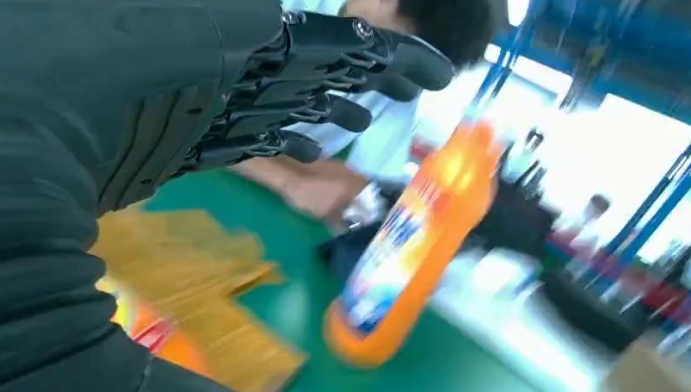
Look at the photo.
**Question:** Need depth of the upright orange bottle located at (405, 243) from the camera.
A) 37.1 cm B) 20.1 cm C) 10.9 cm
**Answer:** A

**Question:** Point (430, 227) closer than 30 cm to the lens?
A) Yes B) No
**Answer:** B

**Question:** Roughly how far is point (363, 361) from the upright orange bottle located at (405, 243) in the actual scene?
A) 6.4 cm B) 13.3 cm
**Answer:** B

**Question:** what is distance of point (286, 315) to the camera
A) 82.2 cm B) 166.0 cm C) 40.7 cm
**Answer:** C

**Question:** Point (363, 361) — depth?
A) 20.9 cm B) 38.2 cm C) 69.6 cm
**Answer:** B

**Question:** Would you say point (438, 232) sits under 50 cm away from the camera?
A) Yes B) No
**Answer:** A

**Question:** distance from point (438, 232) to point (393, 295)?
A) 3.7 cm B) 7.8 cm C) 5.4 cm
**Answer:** B

